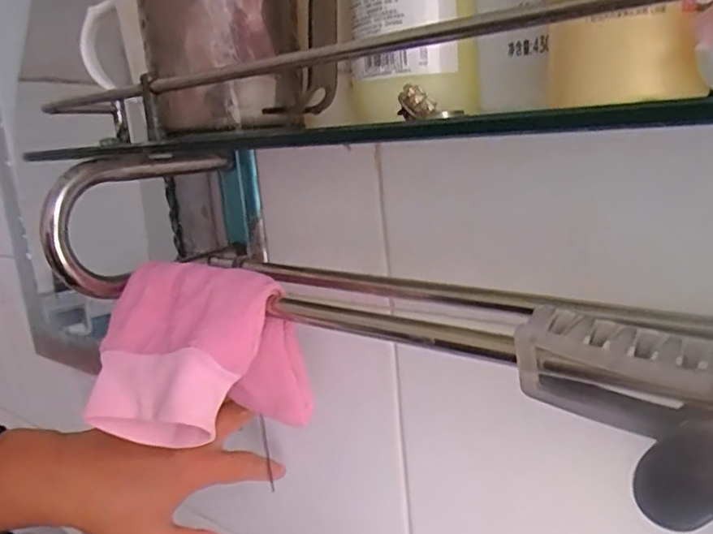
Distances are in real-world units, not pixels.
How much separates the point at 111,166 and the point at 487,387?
273mm

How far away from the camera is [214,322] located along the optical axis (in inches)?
11.15

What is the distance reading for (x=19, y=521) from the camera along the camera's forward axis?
0.341 m

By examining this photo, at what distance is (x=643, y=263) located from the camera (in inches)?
10.58

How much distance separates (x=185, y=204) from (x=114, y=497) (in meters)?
0.207

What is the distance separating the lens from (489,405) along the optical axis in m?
0.388

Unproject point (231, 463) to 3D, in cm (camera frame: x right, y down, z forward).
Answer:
(-8.7, 13.7, 40.1)

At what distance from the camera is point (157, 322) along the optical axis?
30.6 cm

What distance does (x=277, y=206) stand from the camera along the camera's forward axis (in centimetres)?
40.6

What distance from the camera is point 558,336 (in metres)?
0.193

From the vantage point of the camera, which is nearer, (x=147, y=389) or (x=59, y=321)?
(x=147, y=389)

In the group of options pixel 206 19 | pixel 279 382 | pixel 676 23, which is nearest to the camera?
pixel 676 23

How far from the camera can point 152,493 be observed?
1.205 feet

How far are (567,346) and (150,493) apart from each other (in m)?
0.292

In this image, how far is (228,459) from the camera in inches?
15.72

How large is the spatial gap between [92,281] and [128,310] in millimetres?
40

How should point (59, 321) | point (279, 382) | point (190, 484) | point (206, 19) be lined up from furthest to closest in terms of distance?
point (59, 321), point (190, 484), point (279, 382), point (206, 19)

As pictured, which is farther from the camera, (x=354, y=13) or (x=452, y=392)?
(x=452, y=392)

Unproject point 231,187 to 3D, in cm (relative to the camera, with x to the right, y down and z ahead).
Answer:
(-9.2, -5.9, 42.5)

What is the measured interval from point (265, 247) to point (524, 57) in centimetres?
25.6

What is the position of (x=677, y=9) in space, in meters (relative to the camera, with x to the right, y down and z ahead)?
(0.091, -0.073, 0.163)
